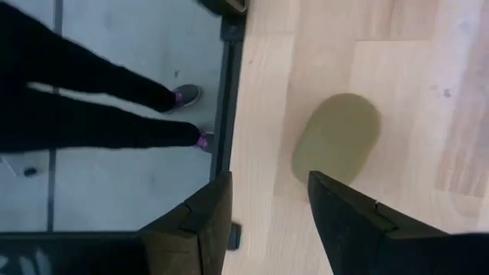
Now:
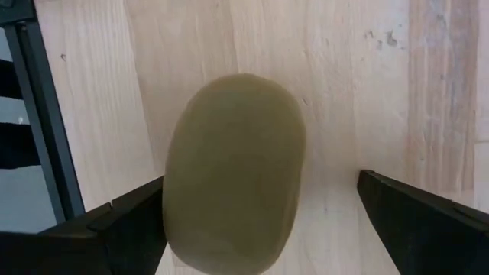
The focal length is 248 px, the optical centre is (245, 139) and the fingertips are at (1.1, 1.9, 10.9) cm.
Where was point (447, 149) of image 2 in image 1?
[469, 167]
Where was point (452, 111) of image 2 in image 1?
[479, 144]
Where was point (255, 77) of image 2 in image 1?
[360, 96]
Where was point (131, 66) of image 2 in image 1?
[286, 78]
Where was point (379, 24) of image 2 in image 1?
[441, 83]
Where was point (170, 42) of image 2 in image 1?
[313, 70]
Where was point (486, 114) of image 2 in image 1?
out of view
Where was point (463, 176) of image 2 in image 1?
[476, 187]
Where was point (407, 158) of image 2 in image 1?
[440, 166]
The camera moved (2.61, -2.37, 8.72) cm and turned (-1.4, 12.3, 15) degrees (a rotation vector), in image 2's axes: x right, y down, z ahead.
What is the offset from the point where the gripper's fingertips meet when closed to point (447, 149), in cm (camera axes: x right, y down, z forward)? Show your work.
Same point in image 1: (469, 167)
Lens distortion: small
With the camera's turn undone = (469, 167) rotated by (1.4, -12.3, -15) degrees = (386, 113)
Parallax in x = 386 - 447 = -61 px
Pixels from centre = 386 - 245 = 141 px
Depth = (focal length · move right - pixels from centre · move ahead) / parallax = (248 · 2.61 - 141 · 8.72) / (-61) = (647.28 - 1229.52) / (-61) = -582.24 / (-61) = 9.5 cm
Right of the camera = (x - centre x) · depth / focal length = (447 - 245) · 9.5 / 248 = 7.7 cm
Down from the camera = (y - centre y) · depth / focal length = (149 - 139) · 9.5 / 248 = 0.4 cm
From the fingertips = (right, down, depth) - fingertips = (7.7, 0.4, 9.5) - (1.1, 1.9, 10.9) = (6.6, -1.5, -1.4) cm
If I closed now, would that point be between the fingertips? no
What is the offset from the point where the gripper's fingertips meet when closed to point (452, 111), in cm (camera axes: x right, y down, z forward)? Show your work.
Same point in image 1: (479, 144)
Lens distortion: small
With the camera's turn undone = (479, 144) rotated by (1.4, -12.3, -15) degrees = (389, 92)
Parallax in x = 389 - 452 = -63 px
Pixels from centre = 389 - 245 = 144 px
Depth = (focal length · move right - pixels from centre · move ahead) / parallax = (248 · 2.61 - 144 · 8.72) / (-63) = (647.28 - 1255.68) / (-63) = -608.4 / (-63) = 9.7 cm
Right of the camera ≈ 8.3 cm
Down from the camera ≈ -1.1 cm
From the fingertips = (right, down, depth) - fingertips = (8.3, -1.1, 9.7) - (1.1, 1.9, 10.9) = (7.2, -3.0, -1.2) cm
If I closed now, would that point be between the fingertips? no
